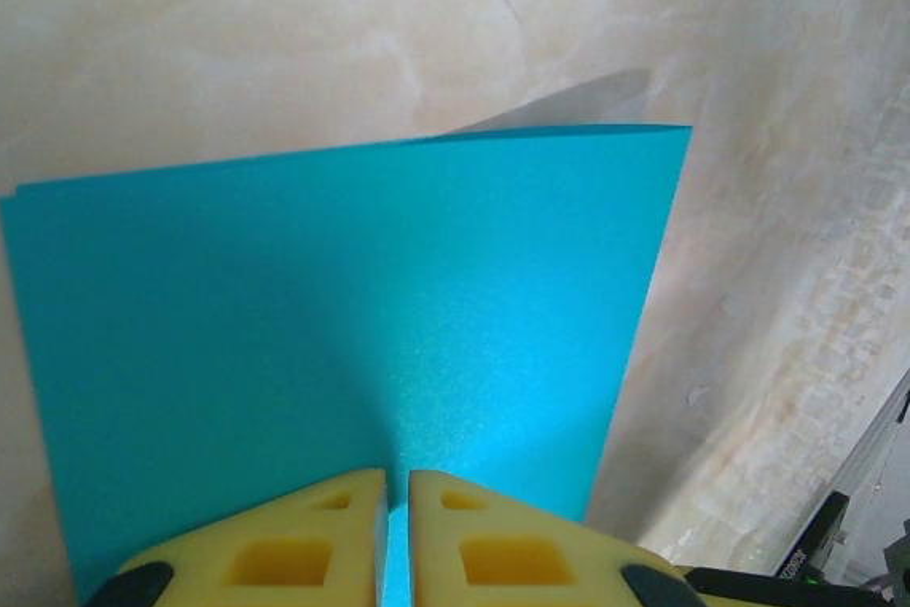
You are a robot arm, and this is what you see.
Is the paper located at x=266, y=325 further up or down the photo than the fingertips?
up

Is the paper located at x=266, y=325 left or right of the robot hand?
left

